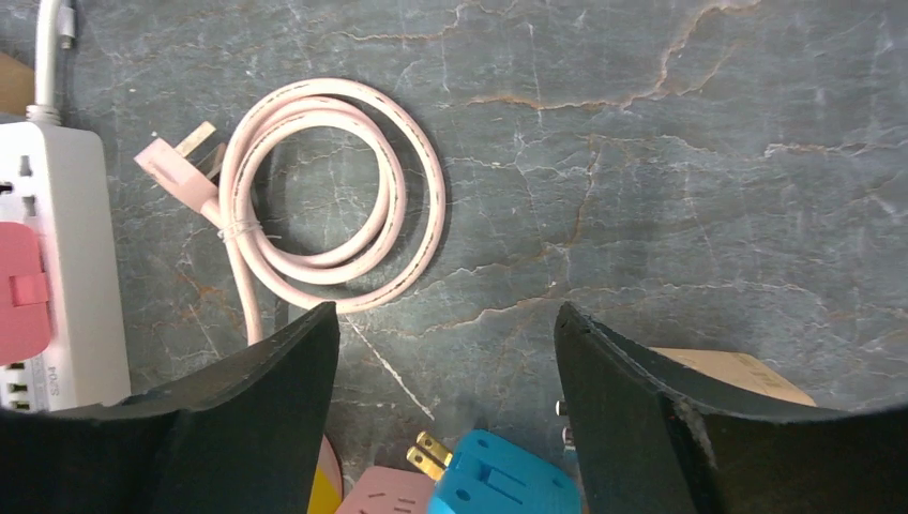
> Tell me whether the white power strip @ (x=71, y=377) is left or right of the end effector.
left
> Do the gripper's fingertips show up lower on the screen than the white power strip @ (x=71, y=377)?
no
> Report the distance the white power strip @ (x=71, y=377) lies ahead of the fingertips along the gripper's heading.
about 18 millimeters
